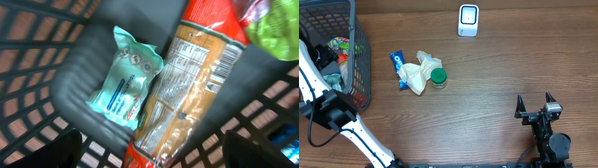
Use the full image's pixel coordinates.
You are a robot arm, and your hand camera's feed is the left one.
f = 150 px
To grasp the barcode seen at <227, 58>, the jaws have to slide right.
In my own camera frame, to point at the barcode seen at <227, 58> I have to go up.
The forward distance from the fingertips along the gripper's pointing direction to the barcode seen at <227, 58> is 9.8 cm.
